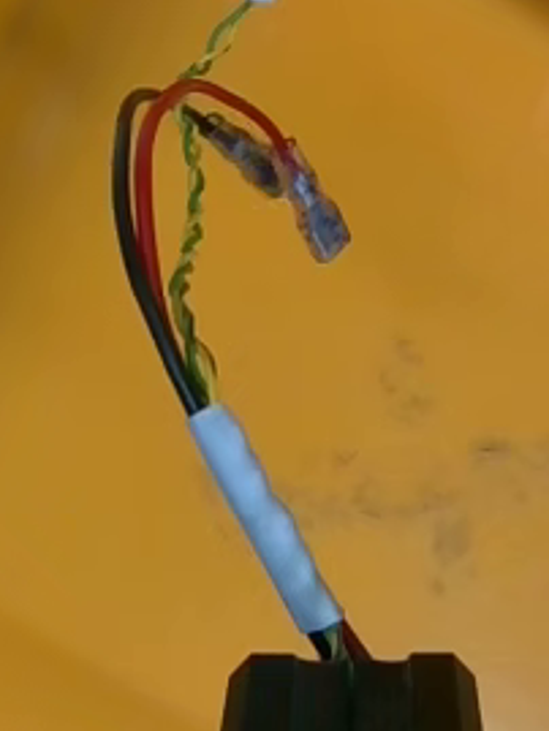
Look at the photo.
If I'm looking through this camera, how far away is the surface at (422, 384) (cm)? Leave out the unit. 28.3
Depth to the surface at (509, 539), please. Give it in cm. Leave out the unit. 29.9
Depth comparison between the surface at (120, 610) and the surface at (452, 210): which is farther? surface at (120, 610)
Say which is more distant from the camera: the surface at (512, 61) or the surface at (52, 504). surface at (52, 504)
For this image, is the surface at (373, 536) less than 10 cm away from the camera? True or false? False
What's the length of the vector from the surface at (452, 210) to the surface at (512, 61) (cm)? Leave out the unit. 4.0
The surface at (120, 610) and the surface at (52, 504): distance (cm)? Leave out the unit. 3.6
